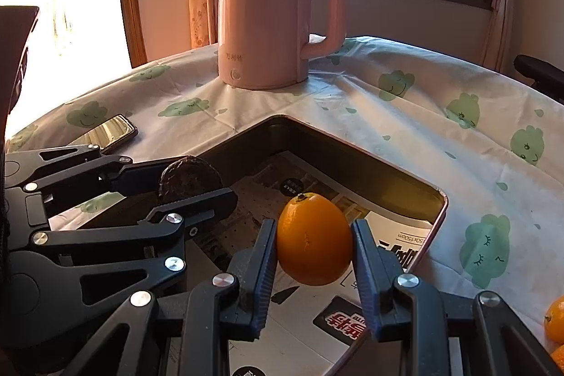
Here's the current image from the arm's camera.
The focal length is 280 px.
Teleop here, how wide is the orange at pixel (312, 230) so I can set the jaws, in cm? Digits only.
3

